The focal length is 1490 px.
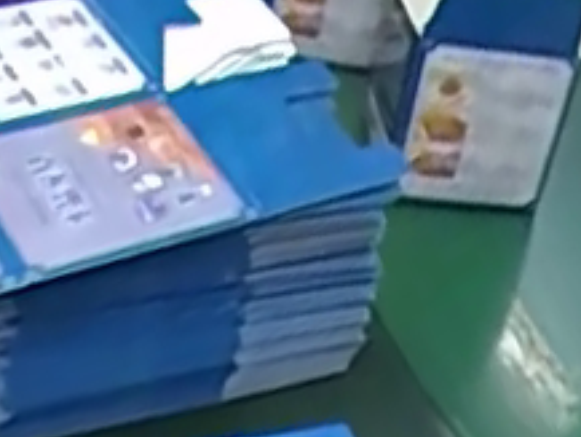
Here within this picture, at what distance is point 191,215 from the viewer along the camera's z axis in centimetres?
53.8

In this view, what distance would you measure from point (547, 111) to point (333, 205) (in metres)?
0.183

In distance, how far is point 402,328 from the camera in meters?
0.771

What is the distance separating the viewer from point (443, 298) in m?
0.761

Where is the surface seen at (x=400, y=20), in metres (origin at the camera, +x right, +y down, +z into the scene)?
(0.057, -0.103, 0.774)

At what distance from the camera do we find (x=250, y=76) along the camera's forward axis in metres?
0.608

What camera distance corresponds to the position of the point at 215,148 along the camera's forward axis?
58.1 cm

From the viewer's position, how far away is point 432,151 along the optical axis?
2.312 feet

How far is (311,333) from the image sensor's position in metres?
0.593

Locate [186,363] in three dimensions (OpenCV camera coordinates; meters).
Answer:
(-0.040, 0.056, 0.576)

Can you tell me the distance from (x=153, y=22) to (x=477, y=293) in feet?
0.783

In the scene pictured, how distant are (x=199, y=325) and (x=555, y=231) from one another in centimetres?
41.4

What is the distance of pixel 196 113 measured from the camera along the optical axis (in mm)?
591

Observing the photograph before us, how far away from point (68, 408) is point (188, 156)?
104mm

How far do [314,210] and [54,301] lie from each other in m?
0.101

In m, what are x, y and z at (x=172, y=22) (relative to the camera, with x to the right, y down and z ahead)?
(-0.048, -0.081, 0.624)

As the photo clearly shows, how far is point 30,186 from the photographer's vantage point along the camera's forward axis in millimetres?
546
